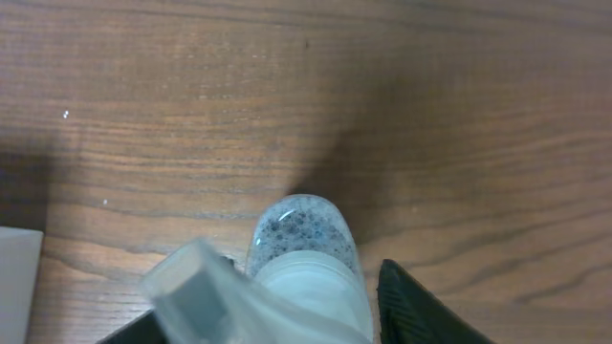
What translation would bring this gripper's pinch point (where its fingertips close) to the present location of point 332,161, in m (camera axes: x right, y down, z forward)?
(0.021, -0.041, 0.125)

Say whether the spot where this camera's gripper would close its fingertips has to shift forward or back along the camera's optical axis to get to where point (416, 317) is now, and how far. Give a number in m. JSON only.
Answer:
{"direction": "back", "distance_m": 0.028}

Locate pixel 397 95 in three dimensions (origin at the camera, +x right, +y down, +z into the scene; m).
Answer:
(0.068, -0.054, 0.223)

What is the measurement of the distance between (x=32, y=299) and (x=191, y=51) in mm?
209

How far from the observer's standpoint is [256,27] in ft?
0.75

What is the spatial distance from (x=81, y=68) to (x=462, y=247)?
30.5 centimetres

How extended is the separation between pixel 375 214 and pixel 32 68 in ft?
0.90

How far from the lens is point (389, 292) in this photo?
86 mm

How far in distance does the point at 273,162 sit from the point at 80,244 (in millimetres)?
149

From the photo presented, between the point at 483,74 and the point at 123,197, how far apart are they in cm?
27.4

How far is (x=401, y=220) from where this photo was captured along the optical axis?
21.6cm

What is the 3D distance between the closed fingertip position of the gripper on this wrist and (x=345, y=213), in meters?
0.13

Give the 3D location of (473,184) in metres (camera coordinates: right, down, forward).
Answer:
(0.120, 0.010, 0.216)

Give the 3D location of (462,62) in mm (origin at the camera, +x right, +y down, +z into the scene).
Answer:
(115, -78, 223)

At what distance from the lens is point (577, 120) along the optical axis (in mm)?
218

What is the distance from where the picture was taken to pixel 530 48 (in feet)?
0.73

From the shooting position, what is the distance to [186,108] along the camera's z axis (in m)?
0.23

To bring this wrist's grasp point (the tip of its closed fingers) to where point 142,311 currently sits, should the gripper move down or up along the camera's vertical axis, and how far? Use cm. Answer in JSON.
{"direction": "down", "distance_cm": 6.4}

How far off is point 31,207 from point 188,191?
4.57 inches

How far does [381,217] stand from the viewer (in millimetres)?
216

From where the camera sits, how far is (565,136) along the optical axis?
218mm

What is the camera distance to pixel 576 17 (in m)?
0.22
